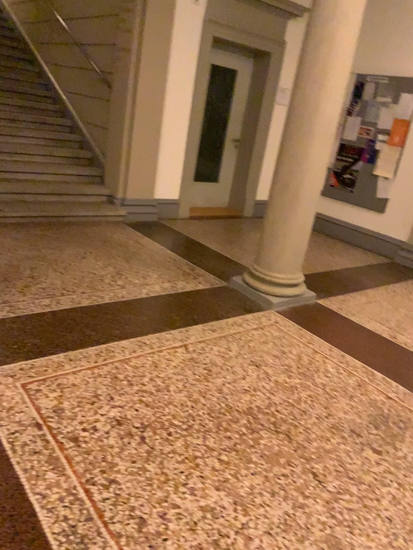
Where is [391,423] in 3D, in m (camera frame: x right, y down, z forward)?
(0.97, 0.81, 2.41)

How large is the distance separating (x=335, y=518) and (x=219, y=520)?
46cm

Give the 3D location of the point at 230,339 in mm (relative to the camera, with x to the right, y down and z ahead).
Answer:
(159, 458, 2982)

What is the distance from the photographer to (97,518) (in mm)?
1580

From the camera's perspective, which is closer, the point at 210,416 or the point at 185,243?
the point at 210,416

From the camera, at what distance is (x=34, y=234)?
4.38 meters

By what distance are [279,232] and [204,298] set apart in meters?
0.78

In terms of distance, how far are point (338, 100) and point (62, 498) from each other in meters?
2.98

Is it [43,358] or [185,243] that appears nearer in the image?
[43,358]

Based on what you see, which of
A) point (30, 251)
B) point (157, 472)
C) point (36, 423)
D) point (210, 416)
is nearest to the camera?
point (157, 472)

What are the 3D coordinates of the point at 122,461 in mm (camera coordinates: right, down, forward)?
(-333, 773, 1837)

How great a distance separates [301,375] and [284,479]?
2.87ft

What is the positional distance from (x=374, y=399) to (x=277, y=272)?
53.5 inches

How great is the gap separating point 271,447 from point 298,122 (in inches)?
89.7

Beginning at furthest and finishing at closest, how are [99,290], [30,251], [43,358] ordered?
1. [30,251]
2. [99,290]
3. [43,358]

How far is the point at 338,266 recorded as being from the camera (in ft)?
16.2

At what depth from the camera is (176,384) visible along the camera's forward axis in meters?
2.41

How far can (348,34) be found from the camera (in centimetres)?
311

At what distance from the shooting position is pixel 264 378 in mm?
2611

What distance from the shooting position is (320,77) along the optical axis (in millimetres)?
3199

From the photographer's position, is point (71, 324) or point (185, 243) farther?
point (185, 243)

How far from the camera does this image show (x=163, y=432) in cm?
205

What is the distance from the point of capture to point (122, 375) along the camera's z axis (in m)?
2.39
